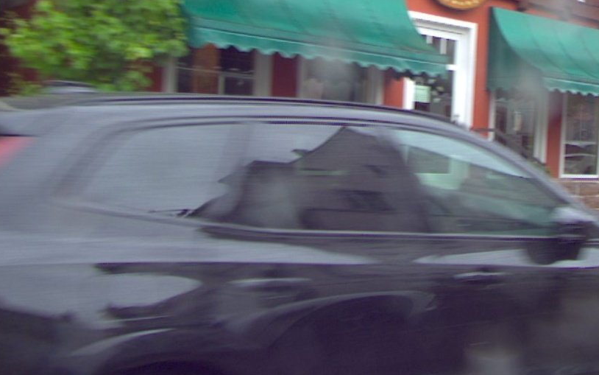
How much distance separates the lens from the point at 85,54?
6.92 meters

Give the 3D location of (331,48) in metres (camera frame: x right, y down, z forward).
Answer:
(0.34, -1.39, 7.52)

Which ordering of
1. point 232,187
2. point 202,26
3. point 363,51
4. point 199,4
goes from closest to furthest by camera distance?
point 232,187 → point 202,26 → point 199,4 → point 363,51

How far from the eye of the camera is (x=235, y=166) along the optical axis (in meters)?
2.66

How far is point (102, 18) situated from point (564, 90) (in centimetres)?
748

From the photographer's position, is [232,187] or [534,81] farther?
[534,81]

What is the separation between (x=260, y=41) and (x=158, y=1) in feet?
3.44

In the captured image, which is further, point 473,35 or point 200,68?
point 473,35

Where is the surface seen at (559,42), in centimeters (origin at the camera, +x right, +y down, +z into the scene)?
(392, -210, 1059)

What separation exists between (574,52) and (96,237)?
984 centimetres

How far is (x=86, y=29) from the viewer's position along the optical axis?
6.79m

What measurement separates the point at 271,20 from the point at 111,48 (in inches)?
68.3

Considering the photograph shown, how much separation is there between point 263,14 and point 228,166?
5.13 metres

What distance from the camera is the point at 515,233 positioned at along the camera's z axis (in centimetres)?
305

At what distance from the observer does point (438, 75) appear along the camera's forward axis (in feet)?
28.8

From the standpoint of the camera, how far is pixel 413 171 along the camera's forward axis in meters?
2.95

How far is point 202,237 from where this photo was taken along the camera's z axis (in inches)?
94.9

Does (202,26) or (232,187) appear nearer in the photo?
(232,187)

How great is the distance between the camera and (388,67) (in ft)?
30.2

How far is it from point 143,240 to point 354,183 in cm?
93

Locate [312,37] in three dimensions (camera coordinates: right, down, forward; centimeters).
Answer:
(14, -147, 740)

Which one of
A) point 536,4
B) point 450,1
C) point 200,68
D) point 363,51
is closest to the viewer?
point 363,51

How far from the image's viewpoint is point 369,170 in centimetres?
290
